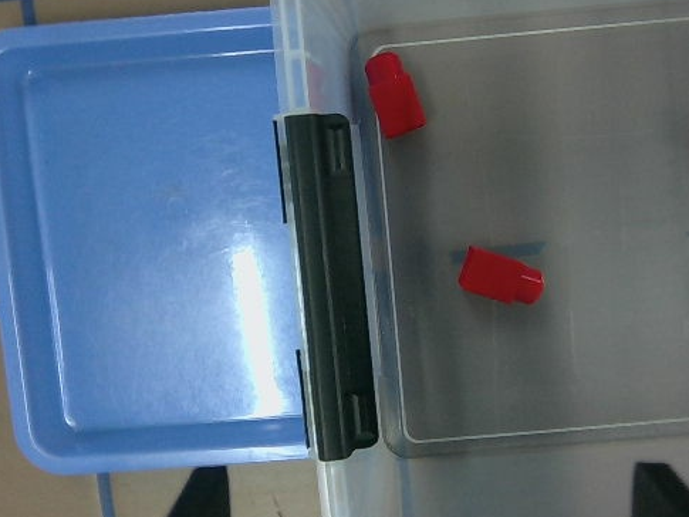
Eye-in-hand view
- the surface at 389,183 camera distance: 0.491 m
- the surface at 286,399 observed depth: 0.522 m
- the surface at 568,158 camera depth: 0.479 m
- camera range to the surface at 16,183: 0.502 m
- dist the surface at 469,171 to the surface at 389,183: 0.060 m
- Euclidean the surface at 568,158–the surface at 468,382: 0.188 m
